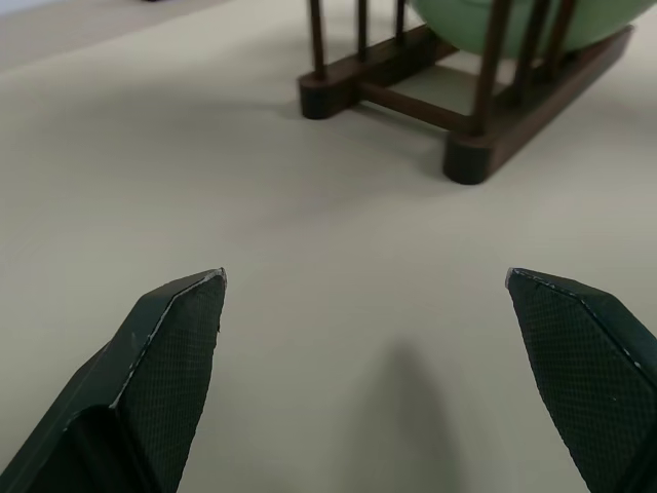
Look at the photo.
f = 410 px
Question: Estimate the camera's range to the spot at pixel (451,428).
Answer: Approximately 4.4 in.

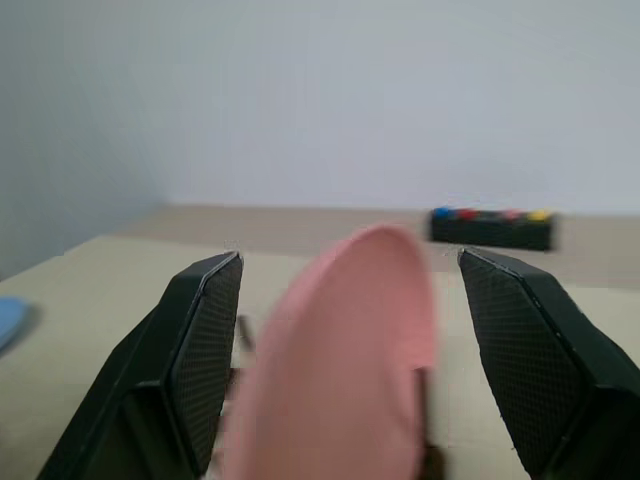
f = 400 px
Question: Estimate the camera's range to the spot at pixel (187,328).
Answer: Approximately 2.6 in.

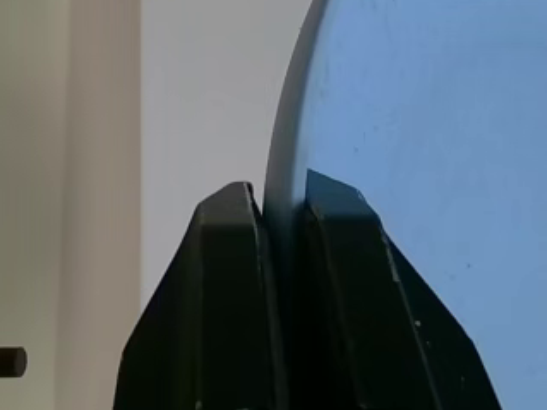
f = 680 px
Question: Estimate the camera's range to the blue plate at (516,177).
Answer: Approximately 5.7 in.

